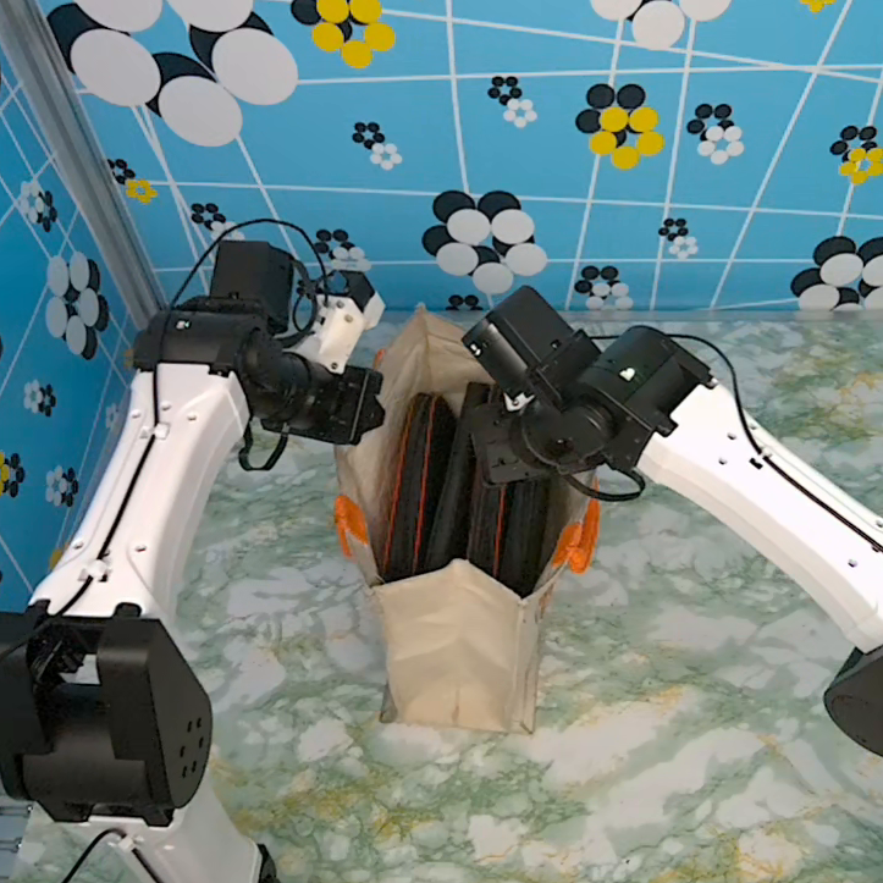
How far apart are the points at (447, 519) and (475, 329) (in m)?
0.27
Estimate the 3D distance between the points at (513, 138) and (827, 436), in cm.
52.3
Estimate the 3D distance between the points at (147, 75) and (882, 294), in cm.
96.7
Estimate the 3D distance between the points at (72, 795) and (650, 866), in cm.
52.1
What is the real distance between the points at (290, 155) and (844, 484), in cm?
76.4
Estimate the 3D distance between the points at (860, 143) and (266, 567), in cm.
84.5
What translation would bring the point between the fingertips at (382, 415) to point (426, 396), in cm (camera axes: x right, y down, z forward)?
3.2, -1.8, 8.2
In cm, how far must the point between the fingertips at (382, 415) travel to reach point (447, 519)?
11.5
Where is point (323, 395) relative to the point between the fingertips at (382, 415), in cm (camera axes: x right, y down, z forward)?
-3.0, -1.9, -11.7
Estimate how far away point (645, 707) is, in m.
0.89
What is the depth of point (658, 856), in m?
0.81
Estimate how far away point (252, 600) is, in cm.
97.0
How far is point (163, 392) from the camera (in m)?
0.56
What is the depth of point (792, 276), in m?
1.23
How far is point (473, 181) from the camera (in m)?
1.11
